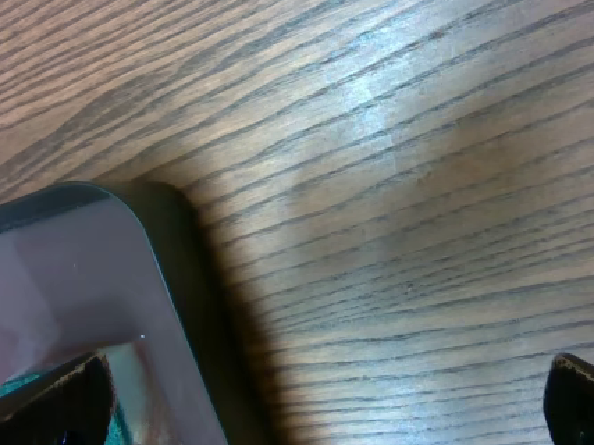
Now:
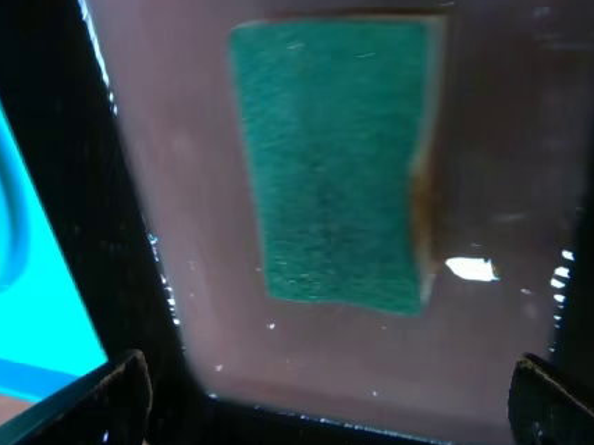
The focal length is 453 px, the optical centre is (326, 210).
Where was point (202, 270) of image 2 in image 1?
out of view
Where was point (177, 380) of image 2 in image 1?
out of view
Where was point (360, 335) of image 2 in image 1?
out of view
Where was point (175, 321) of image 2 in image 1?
out of view
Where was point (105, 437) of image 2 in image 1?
on the gripper
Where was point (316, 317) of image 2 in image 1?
out of view
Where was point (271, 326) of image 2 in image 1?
out of view
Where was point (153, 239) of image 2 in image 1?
out of view
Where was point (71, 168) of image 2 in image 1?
out of view
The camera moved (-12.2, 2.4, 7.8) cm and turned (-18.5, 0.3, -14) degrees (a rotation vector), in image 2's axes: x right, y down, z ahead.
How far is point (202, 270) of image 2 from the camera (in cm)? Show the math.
Match in image 1: out of view, so can't triangulate
Depth ≈ 20.8 cm
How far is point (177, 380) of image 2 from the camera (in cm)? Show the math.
Match in image 1: out of view, so can't triangulate
Depth ≈ 23.6 cm
